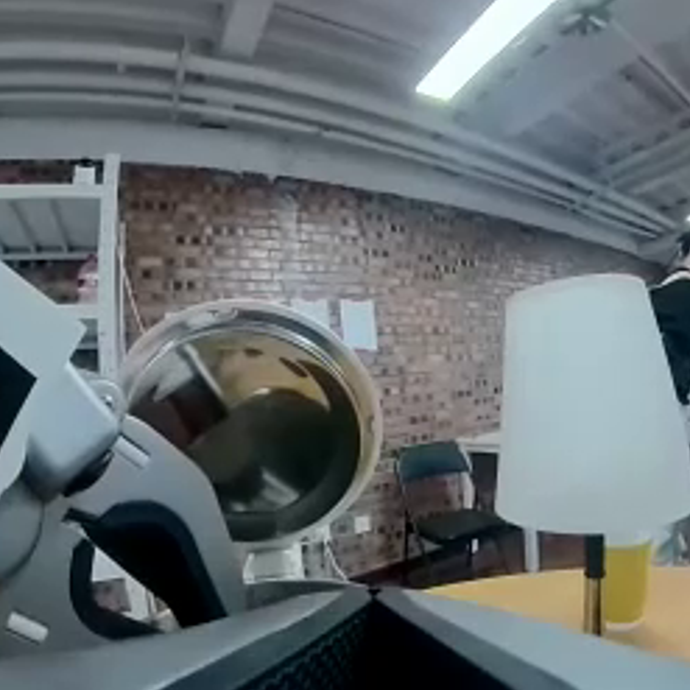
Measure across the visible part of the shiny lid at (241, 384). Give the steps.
Actual span ≈ 12.2 cm
Opposite edges: (180, 311), (345, 508)
Span in pixels = √((345 − 180)² + (508 − 311)²) = 257 px
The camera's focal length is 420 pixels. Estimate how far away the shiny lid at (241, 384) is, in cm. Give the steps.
Depth = focal length × actual span / span in pixels = 420 × 12.2 / 257 = 19.9 cm
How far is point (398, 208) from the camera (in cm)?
265.5
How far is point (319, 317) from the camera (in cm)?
231.2
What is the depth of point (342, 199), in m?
2.449
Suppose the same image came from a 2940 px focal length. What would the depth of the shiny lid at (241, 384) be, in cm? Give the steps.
Depth = focal length × actual span / span in pixels = 2940 × 12.2 / 257 = 139.6 cm
